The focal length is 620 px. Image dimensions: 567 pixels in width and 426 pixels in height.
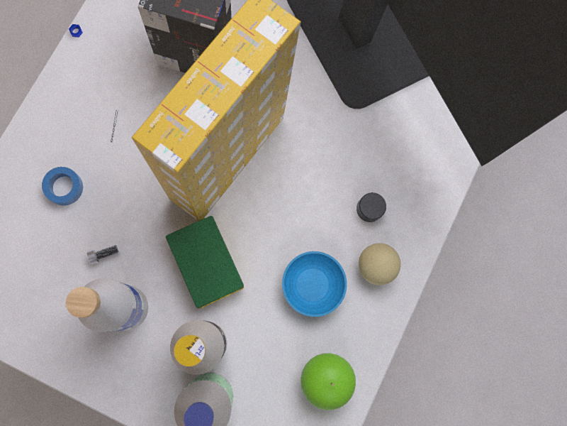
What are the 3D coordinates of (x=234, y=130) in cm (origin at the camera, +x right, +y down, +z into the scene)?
(-5.3, -8.9, 67.2)

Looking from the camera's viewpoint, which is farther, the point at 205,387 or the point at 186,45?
the point at 186,45

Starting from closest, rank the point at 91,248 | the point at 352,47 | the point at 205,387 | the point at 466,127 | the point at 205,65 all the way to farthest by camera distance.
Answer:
the point at 205,65
the point at 205,387
the point at 466,127
the point at 91,248
the point at 352,47

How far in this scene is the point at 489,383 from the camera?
1.497m

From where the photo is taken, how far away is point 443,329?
151.3 centimetres

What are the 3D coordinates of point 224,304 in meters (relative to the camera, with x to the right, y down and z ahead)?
(-0.081, 0.125, 0.845)

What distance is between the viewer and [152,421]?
2.669ft

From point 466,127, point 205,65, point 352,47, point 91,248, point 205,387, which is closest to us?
point 205,65

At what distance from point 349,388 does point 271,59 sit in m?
0.419

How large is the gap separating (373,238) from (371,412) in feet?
2.433

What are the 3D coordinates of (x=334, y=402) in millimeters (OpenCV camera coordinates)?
(64, 237, 775)

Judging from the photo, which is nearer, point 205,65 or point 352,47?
point 205,65

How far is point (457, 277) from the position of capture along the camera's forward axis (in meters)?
1.538

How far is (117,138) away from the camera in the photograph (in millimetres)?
877

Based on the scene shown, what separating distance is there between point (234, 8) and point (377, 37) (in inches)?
8.50

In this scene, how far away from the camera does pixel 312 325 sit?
84.8 cm

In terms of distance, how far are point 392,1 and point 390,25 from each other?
130 millimetres

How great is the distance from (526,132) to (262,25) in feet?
0.971

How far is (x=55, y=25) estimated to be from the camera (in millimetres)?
1591

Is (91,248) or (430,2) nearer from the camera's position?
(430,2)

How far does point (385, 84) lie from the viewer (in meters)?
0.905

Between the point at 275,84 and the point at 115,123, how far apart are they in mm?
294

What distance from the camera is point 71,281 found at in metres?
0.839
